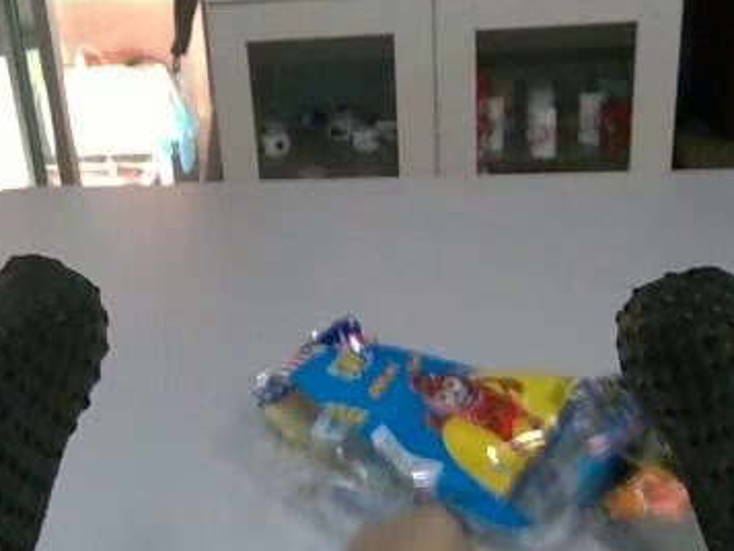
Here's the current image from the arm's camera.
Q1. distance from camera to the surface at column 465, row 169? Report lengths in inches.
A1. 48.6

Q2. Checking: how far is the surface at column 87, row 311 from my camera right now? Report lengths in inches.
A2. 3.7

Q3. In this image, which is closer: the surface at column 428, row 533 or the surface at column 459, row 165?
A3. surface at column 428, row 533

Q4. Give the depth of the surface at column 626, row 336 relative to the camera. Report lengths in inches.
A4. 4.2

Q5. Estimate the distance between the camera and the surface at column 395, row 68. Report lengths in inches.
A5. 46.6

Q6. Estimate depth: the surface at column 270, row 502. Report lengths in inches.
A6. 13.8

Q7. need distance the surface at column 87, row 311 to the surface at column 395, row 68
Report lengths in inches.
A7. 44.6

